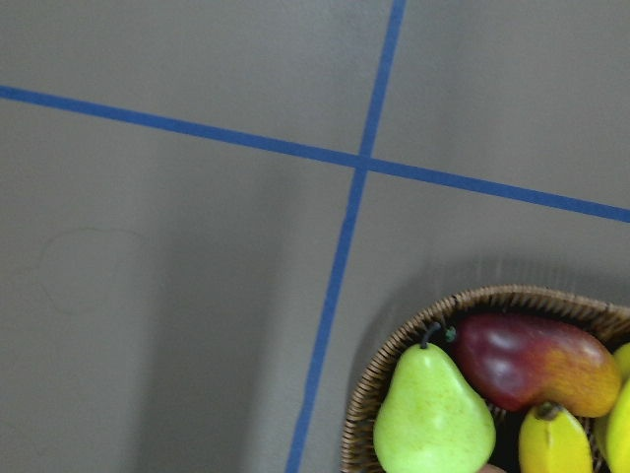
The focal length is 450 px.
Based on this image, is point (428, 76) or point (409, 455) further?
point (428, 76)

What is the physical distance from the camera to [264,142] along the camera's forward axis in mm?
347

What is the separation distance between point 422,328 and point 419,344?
0.033 ft

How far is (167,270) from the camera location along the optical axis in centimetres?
34.8

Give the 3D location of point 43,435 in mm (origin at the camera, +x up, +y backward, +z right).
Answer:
(-153, -346, -208)

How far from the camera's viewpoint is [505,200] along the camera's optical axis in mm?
345

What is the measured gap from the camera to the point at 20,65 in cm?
35.5

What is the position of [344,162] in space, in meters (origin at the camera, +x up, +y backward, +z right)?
(0.056, -0.347, 0.022)

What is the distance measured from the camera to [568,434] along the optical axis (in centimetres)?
25.9

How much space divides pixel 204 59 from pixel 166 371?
24.2 centimetres

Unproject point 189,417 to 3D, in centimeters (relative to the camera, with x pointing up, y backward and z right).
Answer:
(-13.8, -34.5, -9.6)

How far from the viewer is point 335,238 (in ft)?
1.136

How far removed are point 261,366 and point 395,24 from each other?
28.1 centimetres

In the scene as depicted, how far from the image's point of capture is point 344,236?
1.135 feet

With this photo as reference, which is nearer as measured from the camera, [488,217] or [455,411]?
[455,411]

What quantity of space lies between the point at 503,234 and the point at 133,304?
28.7cm

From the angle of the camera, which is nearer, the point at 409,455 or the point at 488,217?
the point at 409,455

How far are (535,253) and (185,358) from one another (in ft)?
0.911

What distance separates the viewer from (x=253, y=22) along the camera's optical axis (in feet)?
1.156

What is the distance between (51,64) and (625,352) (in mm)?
458

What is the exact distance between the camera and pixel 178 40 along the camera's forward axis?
353 mm
